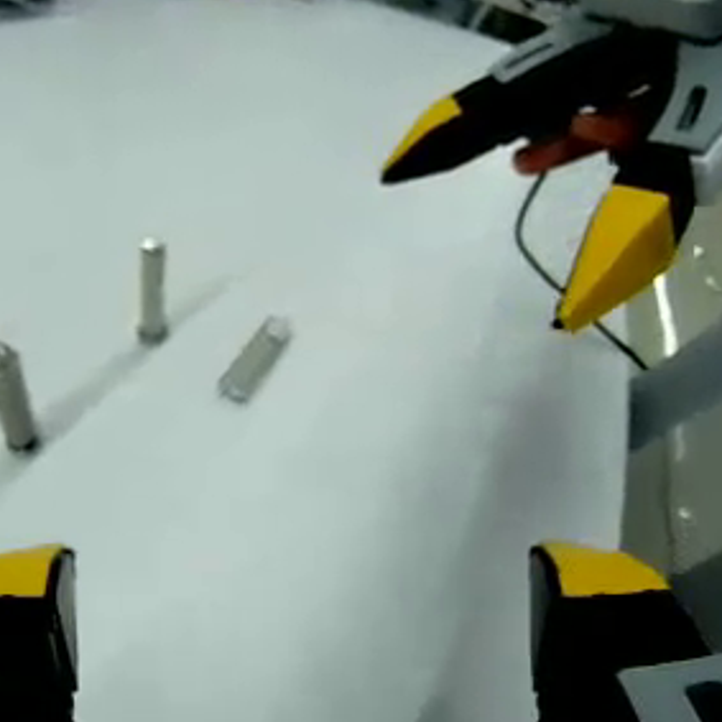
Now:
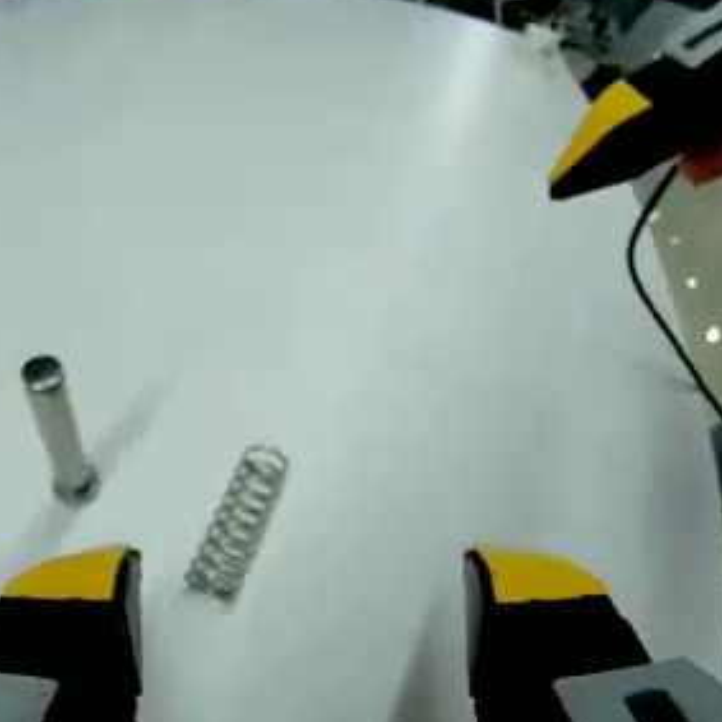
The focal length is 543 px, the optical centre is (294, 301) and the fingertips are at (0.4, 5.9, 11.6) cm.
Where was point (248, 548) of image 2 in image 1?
[258, 377]
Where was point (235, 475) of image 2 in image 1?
[256, 335]
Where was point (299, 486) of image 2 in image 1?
[299, 350]
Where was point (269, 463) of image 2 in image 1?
[279, 331]
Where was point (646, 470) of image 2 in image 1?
[560, 398]
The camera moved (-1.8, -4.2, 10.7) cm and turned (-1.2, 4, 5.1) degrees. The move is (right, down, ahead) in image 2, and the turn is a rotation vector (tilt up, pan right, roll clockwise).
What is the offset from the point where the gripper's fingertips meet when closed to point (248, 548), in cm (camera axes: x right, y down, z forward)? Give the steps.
In image 1: (258, 377)
Lens distortion: too large to triangulate
Depth ≈ 15.5 cm
Right of the camera ≈ -1.4 cm
Down from the camera ≈ 7.6 cm
Offset = (right, down, depth) − fingertips = (-1.4, 7.6, 15.5) − (0.4, 5.9, 11.6) = (-1.8, 1.7, 3.9) cm
Between the fingers? no
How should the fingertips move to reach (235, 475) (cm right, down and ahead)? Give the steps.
In image 1: (256, 335)
Lens distortion: small
Corrected for the turn = (256, 335) rotated by (1.2, -4, -5.1) degrees = (220, 329)
Parallax in y = 329 − 475 = -146 px
Pixels from centre = 329 − 301 = 28 px
Depth = (focal length × move down − pixels from centre × move ahead) / parallax = (543 × (-4.2) − 28 × 10.7) / (-146) = (-2280.6 − 299.6) / (-146) = -2580.2 / (-146) = 17.7 cm
Right of the camera ≈ -2.0 cm
Down from the camera ≈ 5.9 cm
Offset = (right, down, depth) − fingertips = (-2.0, 5.9, 17.7) − (0.4, 5.9, 11.6) = (-2.4, 0.0, 6.1) cm
Between the fingers? no
